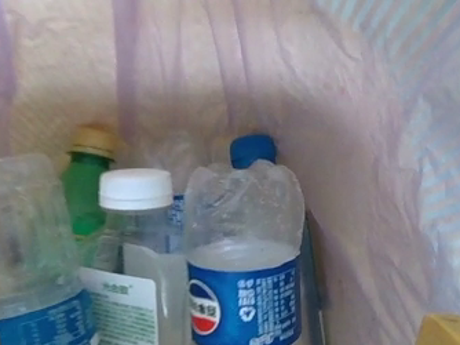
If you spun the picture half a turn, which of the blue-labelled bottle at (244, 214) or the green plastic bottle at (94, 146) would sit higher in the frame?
The blue-labelled bottle.
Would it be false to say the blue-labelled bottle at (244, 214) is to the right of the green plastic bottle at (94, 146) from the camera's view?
No.
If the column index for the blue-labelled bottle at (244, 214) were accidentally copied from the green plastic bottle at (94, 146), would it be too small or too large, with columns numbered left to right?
Too small.
